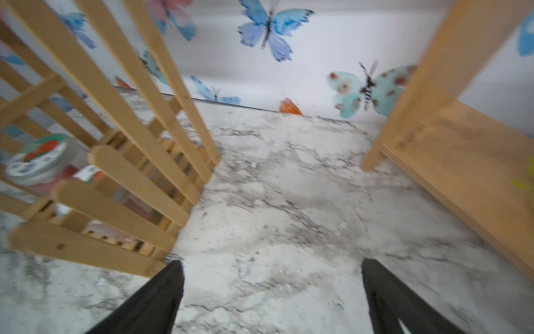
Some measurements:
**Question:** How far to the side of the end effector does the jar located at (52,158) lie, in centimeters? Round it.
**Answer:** left: 30 cm

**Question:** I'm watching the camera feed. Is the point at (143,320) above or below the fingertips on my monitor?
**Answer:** below

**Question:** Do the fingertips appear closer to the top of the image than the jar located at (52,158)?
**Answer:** no

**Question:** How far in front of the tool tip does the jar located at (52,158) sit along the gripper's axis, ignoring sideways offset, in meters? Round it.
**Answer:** 0.17 m

